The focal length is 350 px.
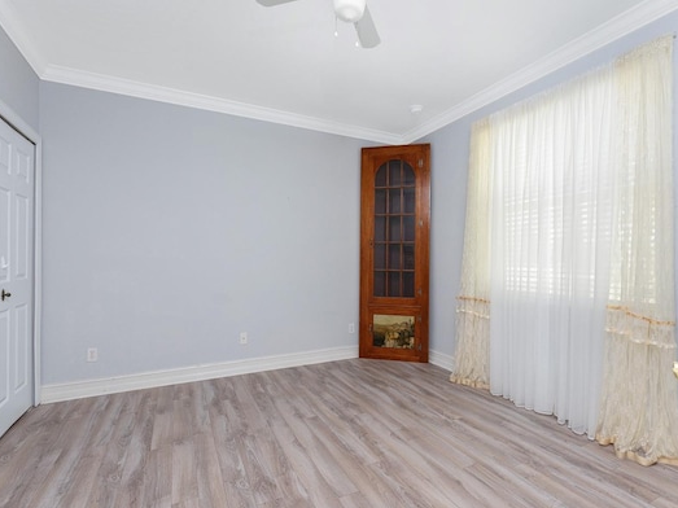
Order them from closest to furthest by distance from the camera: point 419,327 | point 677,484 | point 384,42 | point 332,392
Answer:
point 677,484 < point 384,42 < point 332,392 < point 419,327

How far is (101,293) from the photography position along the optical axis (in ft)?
9.64

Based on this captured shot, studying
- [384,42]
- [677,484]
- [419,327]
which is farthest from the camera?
[419,327]

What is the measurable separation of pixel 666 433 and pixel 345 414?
194 cm

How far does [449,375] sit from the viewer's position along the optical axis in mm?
3643

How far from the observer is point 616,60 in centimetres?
241

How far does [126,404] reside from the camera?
8.97ft

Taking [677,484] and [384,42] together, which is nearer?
[677,484]

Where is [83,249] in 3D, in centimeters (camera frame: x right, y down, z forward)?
(-221, -4, 288)

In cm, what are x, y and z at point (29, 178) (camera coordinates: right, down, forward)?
(-242, -59, 257)

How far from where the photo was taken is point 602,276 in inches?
96.4

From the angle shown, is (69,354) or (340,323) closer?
(69,354)

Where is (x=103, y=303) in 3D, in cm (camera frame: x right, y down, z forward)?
(-208, 44, 294)

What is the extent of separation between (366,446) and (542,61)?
124 inches

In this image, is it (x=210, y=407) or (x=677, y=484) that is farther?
(x=210, y=407)

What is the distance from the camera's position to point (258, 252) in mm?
3669

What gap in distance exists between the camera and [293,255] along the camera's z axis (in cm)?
387

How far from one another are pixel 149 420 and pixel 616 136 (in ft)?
12.4

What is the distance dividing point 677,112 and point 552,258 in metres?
1.10

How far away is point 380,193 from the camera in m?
4.30

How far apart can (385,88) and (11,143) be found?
9.78 ft

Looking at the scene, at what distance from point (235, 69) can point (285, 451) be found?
2.93 m

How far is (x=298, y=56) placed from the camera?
108 inches
